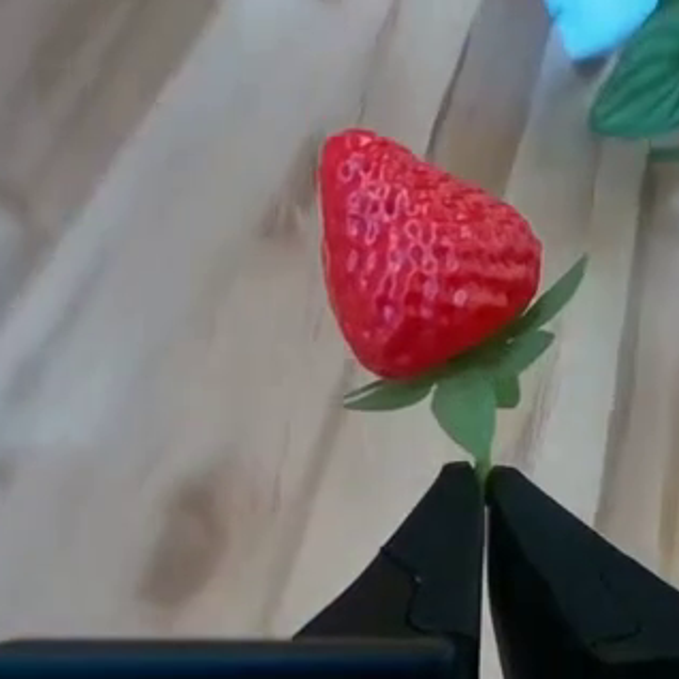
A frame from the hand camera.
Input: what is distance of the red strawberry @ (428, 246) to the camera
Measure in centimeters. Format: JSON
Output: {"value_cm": 9.6}
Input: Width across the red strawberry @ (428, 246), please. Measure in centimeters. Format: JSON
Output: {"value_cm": 3.2}
